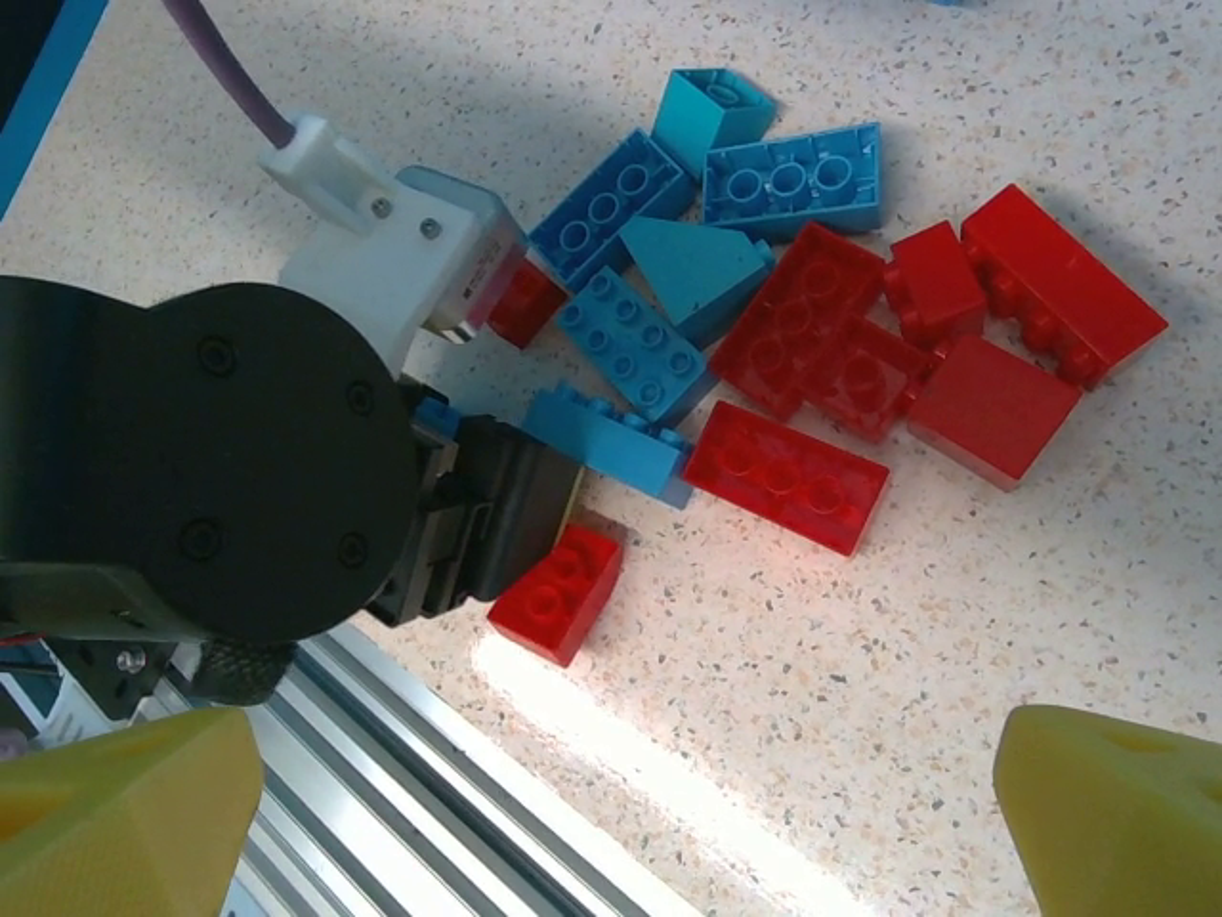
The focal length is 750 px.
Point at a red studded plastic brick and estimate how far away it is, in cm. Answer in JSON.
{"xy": [791, 478], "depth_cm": 25.4}
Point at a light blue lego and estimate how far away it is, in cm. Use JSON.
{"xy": [766, 190], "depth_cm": 28.0}
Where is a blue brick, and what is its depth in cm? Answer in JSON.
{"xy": [638, 180], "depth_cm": 30.4}
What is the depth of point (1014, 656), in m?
0.24
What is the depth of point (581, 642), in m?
0.29
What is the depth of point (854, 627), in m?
0.26
